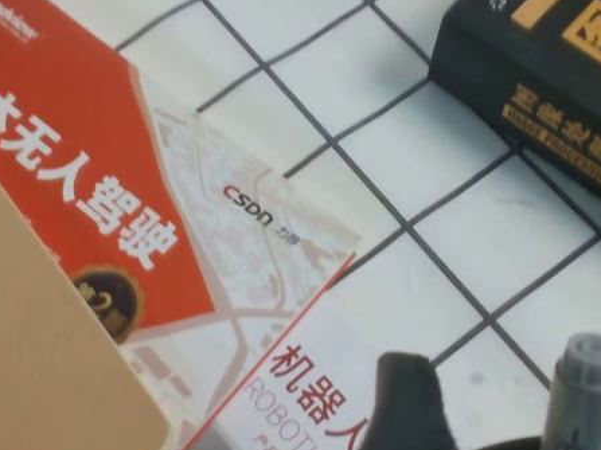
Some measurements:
Camera-to-surface at <171, 415> range?
The depth is 0.219 m.
Camera-to-surface at <457, 27> range?
The depth is 0.254 m.
Camera-to-surface at <538, 388> range?
The depth is 0.235 m.
Camera-to-surface at <140, 226> range?
The depth is 0.242 m.
Camera-to-surface at <573, 277> range?
The depth is 0.249 m.
Camera-to-surface at <176, 324> range?
The depth is 0.229 m.
How far does the surface at <292, 182> lie from the point of view of this shot?
Close to 0.267 m.
